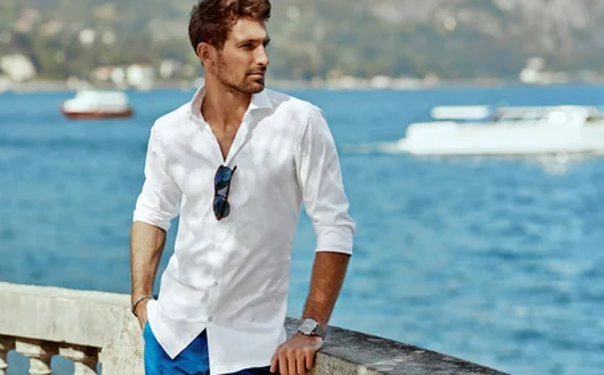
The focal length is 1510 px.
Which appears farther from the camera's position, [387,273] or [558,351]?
[387,273]

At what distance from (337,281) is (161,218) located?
0.67 meters

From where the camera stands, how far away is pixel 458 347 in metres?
37.9

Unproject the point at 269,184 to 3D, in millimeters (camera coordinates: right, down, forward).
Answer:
(-88, -9, 4070)

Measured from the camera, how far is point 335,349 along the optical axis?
428 cm

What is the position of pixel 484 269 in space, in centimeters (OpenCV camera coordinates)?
(675, 302, 5592)

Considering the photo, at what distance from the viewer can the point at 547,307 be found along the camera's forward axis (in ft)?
155

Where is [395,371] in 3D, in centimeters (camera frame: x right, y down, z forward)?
(25, 48, 396)

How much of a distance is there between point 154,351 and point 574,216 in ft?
241

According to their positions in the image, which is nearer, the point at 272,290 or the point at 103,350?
the point at 272,290

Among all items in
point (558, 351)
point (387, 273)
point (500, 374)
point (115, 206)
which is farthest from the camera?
point (115, 206)

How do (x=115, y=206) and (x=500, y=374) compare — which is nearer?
(x=500, y=374)

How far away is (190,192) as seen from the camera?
13.8 feet

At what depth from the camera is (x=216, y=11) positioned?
4.10 m

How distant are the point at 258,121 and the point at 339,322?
35037 mm

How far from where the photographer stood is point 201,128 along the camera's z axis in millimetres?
4212

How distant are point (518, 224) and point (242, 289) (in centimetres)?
6963

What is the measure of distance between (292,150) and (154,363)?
0.74 meters

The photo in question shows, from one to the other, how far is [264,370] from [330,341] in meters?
0.27

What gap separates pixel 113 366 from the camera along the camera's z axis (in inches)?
199

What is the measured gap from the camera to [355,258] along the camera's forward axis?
58.0m

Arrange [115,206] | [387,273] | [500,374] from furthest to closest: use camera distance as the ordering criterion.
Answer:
[115,206] → [387,273] → [500,374]

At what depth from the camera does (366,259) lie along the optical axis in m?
57.0
